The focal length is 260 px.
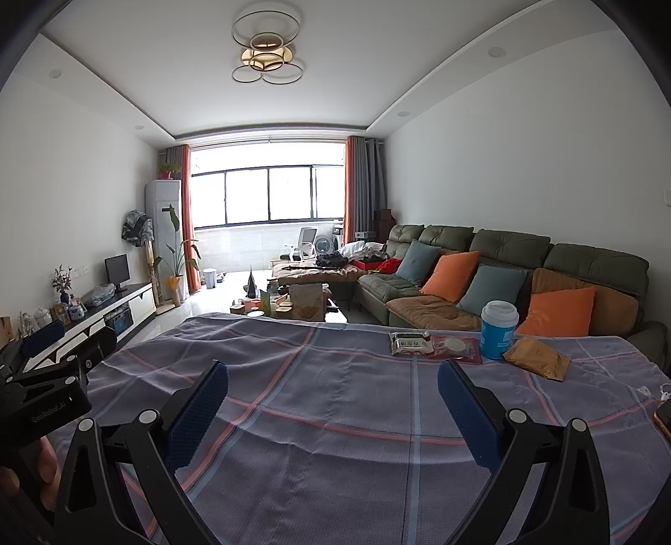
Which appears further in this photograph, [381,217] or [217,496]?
[381,217]

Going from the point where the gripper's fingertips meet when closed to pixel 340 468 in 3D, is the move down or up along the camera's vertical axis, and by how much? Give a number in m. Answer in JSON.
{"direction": "down", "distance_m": 0.106}

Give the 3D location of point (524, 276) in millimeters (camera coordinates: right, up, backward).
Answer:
(1046, 64, -1115)

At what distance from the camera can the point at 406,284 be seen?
2.03 meters

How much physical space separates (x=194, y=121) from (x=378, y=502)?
351.1 cm

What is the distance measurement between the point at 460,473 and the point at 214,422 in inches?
8.86

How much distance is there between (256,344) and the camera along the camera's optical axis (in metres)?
0.37

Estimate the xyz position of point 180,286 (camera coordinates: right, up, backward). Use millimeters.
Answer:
(-1915, 22, -2892)

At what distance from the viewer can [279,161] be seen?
4336mm

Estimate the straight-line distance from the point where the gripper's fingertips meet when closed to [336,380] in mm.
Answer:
176

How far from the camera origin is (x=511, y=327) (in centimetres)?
28.2

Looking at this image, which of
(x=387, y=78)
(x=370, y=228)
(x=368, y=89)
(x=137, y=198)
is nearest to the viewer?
(x=387, y=78)

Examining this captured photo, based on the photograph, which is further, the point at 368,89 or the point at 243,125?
the point at 243,125

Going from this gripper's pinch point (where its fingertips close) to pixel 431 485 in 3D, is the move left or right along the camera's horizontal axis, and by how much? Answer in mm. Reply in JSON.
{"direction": "right", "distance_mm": 74}

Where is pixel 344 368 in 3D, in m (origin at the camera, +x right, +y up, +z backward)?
(0.016, -0.100, -0.312)

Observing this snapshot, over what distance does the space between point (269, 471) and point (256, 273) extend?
4279 millimetres

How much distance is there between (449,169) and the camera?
2093 millimetres

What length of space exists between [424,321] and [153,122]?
330.1 cm

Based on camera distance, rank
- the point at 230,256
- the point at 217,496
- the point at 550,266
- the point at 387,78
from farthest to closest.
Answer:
the point at 230,256, the point at 387,78, the point at 550,266, the point at 217,496

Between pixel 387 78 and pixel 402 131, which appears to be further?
pixel 402 131

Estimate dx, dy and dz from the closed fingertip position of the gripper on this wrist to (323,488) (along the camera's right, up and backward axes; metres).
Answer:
(-0.008, -0.111, -0.021)

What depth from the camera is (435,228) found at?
2.17 m

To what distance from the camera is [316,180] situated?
15.077ft

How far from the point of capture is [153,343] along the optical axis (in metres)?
0.34

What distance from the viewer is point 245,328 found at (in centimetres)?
41.7

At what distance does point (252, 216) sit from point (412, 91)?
3553mm

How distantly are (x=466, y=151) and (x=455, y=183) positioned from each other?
13.10 inches
